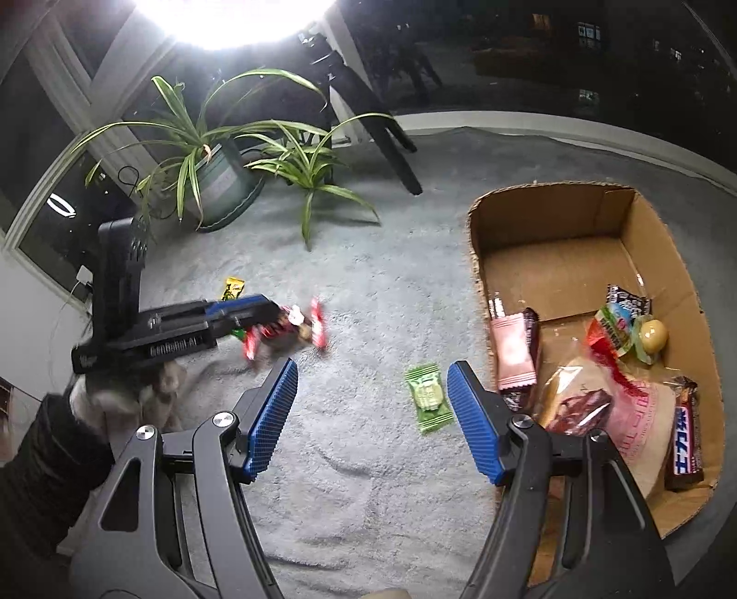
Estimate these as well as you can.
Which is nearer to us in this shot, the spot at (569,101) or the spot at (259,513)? The spot at (259,513)
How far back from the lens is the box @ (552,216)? 7.8 inches
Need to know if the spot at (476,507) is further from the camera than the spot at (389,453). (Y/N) N
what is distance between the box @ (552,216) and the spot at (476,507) 9.2 inches
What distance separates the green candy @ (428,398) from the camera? 7.5 inches
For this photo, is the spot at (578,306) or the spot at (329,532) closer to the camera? The spot at (329,532)
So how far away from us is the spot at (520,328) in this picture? 6.3 inches
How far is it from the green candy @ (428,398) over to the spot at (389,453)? 1.9 inches
